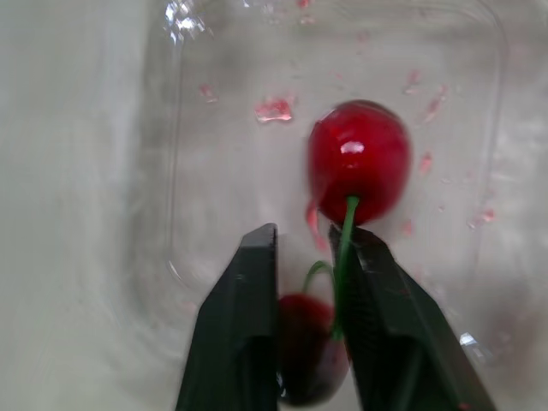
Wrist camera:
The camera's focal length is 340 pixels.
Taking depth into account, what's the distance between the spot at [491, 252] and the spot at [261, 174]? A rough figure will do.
Best guess: 0.07 m.
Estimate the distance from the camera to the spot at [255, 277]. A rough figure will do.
Approximately 0.07 m.
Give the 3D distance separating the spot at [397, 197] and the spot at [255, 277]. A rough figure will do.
About 0.05 m apart.
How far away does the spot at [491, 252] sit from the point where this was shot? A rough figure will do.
It's roughly 0.10 m from the lens.
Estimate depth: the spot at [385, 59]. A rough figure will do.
Estimated at 0.10 m.
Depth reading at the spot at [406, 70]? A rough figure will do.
Close to 0.10 m.
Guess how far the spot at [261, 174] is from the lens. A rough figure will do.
Roughly 0.11 m from the viewpoint.
